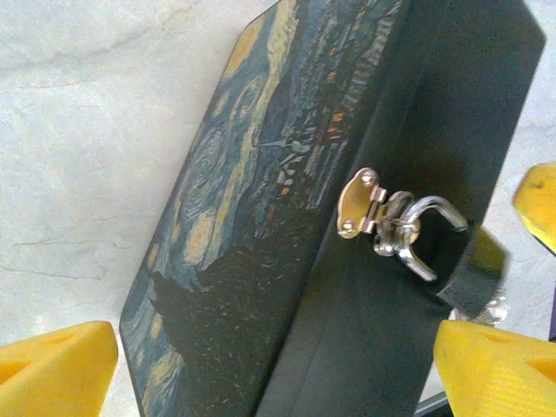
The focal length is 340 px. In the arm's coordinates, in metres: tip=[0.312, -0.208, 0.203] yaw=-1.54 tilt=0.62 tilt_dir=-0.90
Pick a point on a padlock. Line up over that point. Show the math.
Padlock: at (468, 271)
Where the gripper would land: (212, 287)
Error right in the picture ≈ 0.079 m
Error up in the picture ≈ 0.008 m
Picture right, in the arm's axes = (cos(yaw), sin(yaw)) = (cos(-1.54), sin(-1.54)) = (0.031, -1.000)
Picture up, in the arm's axes = (-sin(yaw), cos(yaw)) = (1.000, 0.031)
Move = error right * picture right + error up * picture up = 0.079 * (0.031, -1.000) + 0.008 * (1.000, 0.031) = (0.010, -0.079) m
New position = tip + move = (0.312, -0.208) + (0.010, -0.079) = (0.322, -0.287) m
Distance to move = sqrt(0.010^2 + (-0.079)^2) = 0.080 m
Lined up before the move (within 0.02 m)? 0.080 >= 0.02, so no
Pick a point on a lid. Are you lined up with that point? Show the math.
Lid: at (234, 208)
Where the gripper would land: (212, 287)
Error right in the picture ≈ 0.017 m
Error up in the picture ≈ 0.029 m
Picture right, in the arm's axes = (cos(yaw), sin(yaw)) = (cos(-1.54), sin(-1.54)) = (0.031, -1.000)
Picture up, in the arm's axes = (-sin(yaw), cos(yaw)) = (1.000, 0.031)
Move = error right * picture right + error up * picture up = 0.017 * (0.031, -1.000) + 0.029 * (1.000, 0.031) = (0.030, -0.016) m
New position = tip + move = (0.312, -0.208) + (0.030, -0.016) = (0.342, -0.224) m
Distance to move = sqrt(0.030^2 + (-0.016)^2) = 0.034 m
Lined up (within 0.02 m)? 0.034 >= 0.02, so no
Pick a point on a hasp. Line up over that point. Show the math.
Hasp: at (359, 201)
Where the gripper would land: (212, 287)
Error right in the picture ≈ 0.031 m
Error up in the picture ≈ 0.035 m
Picture right, in the arm's axes = (cos(yaw), sin(yaw)) = (cos(-1.54), sin(-1.54)) = (0.031, -1.000)
Picture up, in the arm's axes = (-sin(yaw), cos(yaw)) = (1.000, 0.031)
Move = error right * picture right + error up * picture up = 0.031 * (0.031, -1.000) + 0.035 * (1.000, 0.031) = (0.036, -0.030) m
New position = tip + move = (0.312, -0.208) + (0.036, -0.030) = (0.348, -0.238) m
Distance to move = sqrt(0.036^2 + (-0.030)^2) = 0.047 m
Lined up before the move (within 0.02 m)? 0.047 >= 0.02, so no
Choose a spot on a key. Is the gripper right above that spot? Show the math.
Key: at (493, 306)
Where the gripper would land: (212, 287)
Error right in the picture ≈ 0.097 m
Error up in the picture ≈ -0.009 m
Picture right, in the arm's axes = (cos(yaw), sin(yaw)) = (cos(-1.54), sin(-1.54)) = (0.031, -1.000)
Picture up, in the arm's axes = (-sin(yaw), cos(yaw)) = (1.000, 0.031)
Move = error right * picture right + error up * picture up = 0.097 * (0.031, -1.000) + (-0.009) * (1.000, 0.031) = (-0.006, -0.097) m
New position = tip + move = (0.312, -0.208) + (-0.006, -0.097) = (0.306, -0.305) m
Distance to move = sqrt((-0.006)^2 + (-0.097)^2) = 0.097 m
Lined up (within 0.02 m)? 0.097 >= 0.02, so no
